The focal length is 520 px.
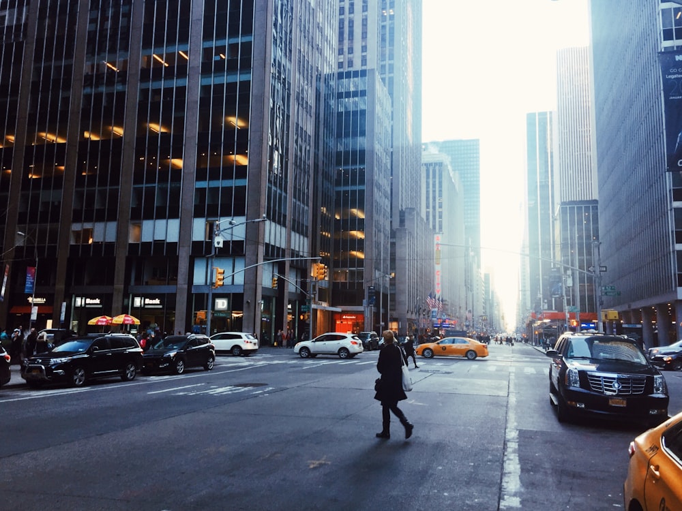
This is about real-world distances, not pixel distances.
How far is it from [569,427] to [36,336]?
23270mm

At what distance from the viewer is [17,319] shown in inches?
2063

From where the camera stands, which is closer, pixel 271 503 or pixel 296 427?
pixel 271 503

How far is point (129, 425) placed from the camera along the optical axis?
994 centimetres

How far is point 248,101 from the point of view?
167 ft

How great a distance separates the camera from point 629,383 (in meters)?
9.63

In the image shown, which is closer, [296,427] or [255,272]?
[296,427]

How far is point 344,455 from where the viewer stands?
771 centimetres

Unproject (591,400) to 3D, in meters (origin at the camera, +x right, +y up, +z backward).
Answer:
(4.69, -2.72, -9.80)

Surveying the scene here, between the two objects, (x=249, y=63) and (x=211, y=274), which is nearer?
(x=211, y=274)

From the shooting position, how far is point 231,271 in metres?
48.8

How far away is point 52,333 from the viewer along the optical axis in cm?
3203

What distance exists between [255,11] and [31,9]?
84.9ft

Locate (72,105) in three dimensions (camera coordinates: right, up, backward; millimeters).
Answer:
(-27734, 15470, -54188)

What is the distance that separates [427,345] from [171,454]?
28694mm

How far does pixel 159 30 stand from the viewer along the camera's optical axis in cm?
5416

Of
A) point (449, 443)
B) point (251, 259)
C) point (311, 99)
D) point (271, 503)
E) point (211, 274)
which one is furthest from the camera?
point (311, 99)

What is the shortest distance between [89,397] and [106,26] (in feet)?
174

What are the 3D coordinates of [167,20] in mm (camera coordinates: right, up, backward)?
(-17886, 24211, -54031)

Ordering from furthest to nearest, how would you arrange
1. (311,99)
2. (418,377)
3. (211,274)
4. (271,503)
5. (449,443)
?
(311,99) > (211,274) > (418,377) > (449,443) > (271,503)

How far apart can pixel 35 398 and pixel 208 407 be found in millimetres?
5395

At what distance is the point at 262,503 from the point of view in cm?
554

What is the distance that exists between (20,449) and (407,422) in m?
6.06
